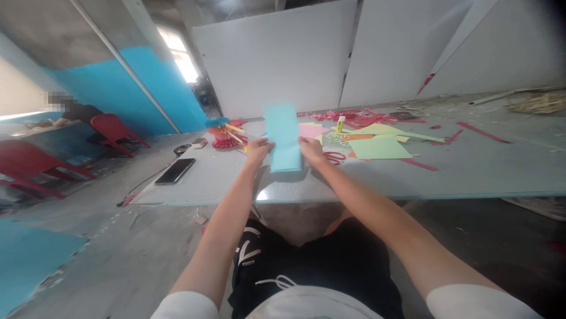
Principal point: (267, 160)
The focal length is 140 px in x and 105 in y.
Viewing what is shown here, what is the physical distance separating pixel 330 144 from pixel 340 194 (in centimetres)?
32.6

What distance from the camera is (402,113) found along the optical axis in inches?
29.91

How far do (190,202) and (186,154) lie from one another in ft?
1.173

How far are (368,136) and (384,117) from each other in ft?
1.017

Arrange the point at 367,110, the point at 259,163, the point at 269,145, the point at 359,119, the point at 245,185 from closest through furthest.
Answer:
the point at 245,185 → the point at 259,163 → the point at 269,145 → the point at 359,119 → the point at 367,110

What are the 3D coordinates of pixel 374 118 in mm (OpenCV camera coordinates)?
(567, -293, 748)

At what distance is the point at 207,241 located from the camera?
0.842 feet

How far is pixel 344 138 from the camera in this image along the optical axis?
1.927ft

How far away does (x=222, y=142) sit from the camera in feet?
2.193

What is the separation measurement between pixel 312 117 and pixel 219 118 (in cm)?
56.8

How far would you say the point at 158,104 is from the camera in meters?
3.034

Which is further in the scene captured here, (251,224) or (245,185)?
(251,224)

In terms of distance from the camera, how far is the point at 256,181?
0.424m

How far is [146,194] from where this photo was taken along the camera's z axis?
452 mm

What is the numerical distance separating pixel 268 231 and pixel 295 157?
0.492 m

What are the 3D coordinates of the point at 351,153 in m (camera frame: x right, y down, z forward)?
(0.295, -0.030, 0.494)

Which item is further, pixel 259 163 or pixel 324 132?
pixel 324 132

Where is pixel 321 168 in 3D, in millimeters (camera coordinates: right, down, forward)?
(137, 30, 358)

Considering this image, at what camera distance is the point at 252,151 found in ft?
1.327

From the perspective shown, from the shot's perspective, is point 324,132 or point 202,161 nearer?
point 202,161

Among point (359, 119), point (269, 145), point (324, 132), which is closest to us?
point (269, 145)

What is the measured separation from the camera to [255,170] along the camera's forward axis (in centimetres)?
38.3

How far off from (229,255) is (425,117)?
1.082 metres
